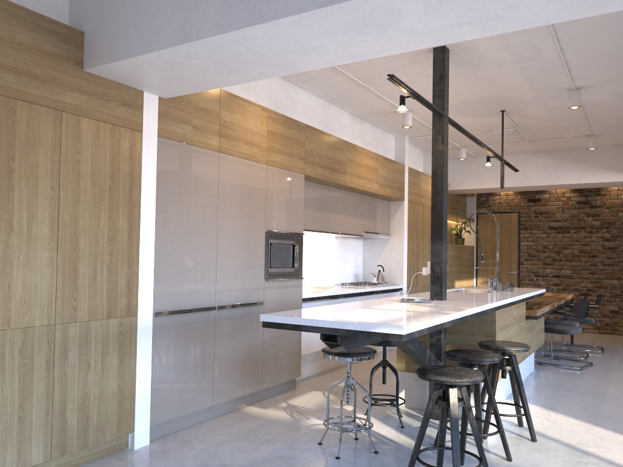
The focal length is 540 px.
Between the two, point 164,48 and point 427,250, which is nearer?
point 164,48

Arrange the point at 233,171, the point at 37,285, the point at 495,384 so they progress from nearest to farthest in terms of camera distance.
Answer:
the point at 37,285 < the point at 495,384 < the point at 233,171

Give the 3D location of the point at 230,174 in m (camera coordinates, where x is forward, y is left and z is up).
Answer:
(4.15, 0.62, 0.51)

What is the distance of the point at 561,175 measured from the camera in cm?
797

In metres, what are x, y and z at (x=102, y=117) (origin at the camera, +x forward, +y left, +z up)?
(3.16, 1.22, 0.73)

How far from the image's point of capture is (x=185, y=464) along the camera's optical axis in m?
3.14

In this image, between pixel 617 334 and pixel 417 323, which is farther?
pixel 617 334

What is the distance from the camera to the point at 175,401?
3655 millimetres

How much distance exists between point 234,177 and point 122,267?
1.24m

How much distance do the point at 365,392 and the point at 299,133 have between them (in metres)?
2.54

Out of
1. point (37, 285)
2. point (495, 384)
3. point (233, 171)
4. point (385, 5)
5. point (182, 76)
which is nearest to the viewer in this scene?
point (385, 5)

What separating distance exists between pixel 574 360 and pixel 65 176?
6033 millimetres

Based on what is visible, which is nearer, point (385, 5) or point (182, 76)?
point (385, 5)

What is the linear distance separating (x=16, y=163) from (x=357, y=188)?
3871 mm

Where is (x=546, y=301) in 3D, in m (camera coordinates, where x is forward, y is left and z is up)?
(6.32, -2.75, -0.70)

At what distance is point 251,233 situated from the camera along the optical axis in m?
4.37

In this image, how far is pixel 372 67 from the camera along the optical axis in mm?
4652

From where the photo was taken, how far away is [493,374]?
377cm

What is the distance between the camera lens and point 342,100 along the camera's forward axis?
18.5 feet

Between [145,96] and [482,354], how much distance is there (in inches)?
105

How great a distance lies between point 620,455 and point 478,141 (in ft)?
9.21

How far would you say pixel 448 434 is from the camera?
3763mm

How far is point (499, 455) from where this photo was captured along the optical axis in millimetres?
3370
